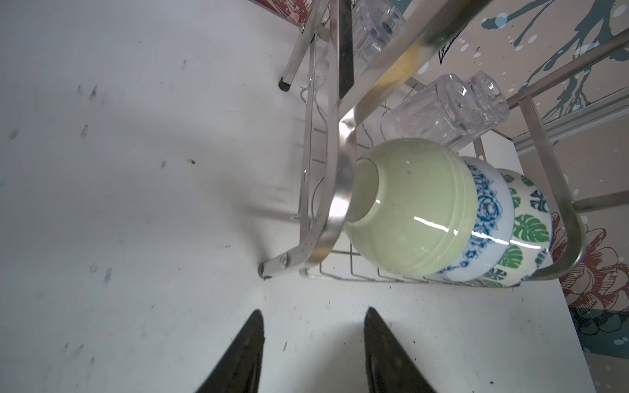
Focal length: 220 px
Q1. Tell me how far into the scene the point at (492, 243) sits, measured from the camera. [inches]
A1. Roughly 6.8 in.

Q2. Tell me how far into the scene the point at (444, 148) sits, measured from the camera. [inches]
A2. Roughly 6.7 in.

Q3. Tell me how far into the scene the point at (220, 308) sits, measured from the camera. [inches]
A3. Roughly 7.8 in.

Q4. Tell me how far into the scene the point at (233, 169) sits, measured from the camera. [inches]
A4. Roughly 9.5 in.

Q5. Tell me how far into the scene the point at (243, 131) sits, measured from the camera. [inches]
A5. Roughly 10.2 in.

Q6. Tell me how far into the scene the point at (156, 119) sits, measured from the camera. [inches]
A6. Roughly 8.7 in.

